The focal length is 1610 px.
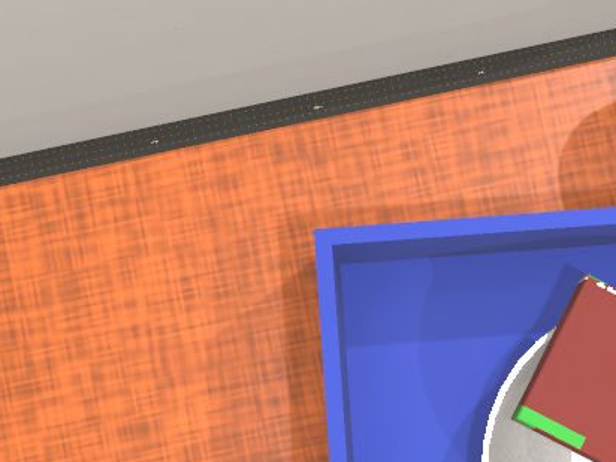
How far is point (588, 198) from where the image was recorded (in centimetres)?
87.8

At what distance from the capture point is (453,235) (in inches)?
29.90

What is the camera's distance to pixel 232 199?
888mm

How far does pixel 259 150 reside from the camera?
0.890m

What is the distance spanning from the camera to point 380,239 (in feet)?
2.497

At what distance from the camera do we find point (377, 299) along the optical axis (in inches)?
34.46

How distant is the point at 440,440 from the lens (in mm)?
866

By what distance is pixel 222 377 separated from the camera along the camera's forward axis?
2.883ft
